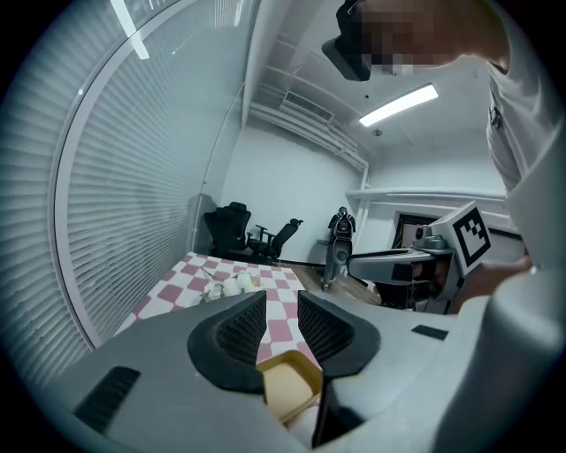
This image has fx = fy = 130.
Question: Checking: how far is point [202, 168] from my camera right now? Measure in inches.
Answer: ~37.1in

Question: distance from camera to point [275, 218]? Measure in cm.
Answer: ~260.5cm

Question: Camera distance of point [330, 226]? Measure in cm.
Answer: ~248.2cm

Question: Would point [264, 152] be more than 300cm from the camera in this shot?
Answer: No

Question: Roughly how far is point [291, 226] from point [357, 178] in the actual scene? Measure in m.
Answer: ~2.299m

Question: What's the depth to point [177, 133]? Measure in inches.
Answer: ~17.5in

